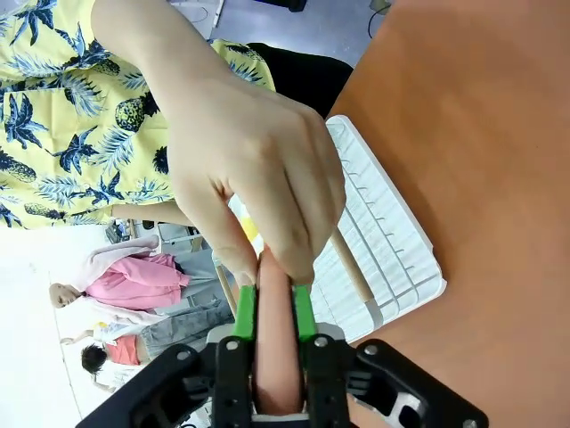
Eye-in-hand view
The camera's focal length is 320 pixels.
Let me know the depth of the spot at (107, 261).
1873mm
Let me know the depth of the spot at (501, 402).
305mm
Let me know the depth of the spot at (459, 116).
327mm
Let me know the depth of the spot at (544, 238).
258mm
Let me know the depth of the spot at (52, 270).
4447mm
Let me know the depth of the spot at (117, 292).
1872mm
